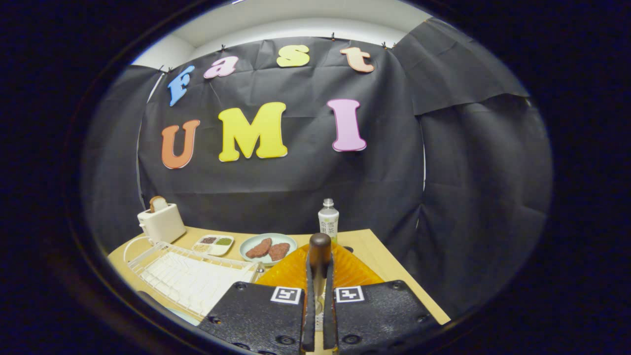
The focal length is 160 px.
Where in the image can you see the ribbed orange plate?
[352,270]

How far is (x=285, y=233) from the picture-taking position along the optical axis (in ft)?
2.469

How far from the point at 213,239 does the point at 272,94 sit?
2.741ft

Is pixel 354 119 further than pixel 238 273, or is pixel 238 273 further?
pixel 354 119

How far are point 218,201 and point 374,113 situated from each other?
0.962m

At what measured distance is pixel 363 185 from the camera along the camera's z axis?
2.505ft

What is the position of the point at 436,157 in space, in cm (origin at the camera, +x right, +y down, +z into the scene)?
(58.7, -14.1, 63.3)

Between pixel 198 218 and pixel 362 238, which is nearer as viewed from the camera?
pixel 362 238

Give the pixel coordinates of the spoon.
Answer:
(319, 247)

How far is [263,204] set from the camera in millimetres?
726

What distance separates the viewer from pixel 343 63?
2.233 feet

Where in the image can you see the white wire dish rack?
(188, 276)

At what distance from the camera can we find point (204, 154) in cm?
65.7

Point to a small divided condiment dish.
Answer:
[214,244]

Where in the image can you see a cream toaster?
[161, 222]

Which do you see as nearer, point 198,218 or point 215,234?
point 215,234

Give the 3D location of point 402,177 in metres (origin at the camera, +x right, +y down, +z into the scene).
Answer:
(0.430, -0.022, 0.752)

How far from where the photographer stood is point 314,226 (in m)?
0.764

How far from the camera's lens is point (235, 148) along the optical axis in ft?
2.260

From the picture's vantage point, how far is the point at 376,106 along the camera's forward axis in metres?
0.714

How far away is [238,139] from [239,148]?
5.3 centimetres

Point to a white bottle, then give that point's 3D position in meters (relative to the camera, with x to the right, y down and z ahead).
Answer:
(328, 219), at (0.022, 0.123, 0.434)

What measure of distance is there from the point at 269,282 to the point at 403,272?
41.5 centimetres
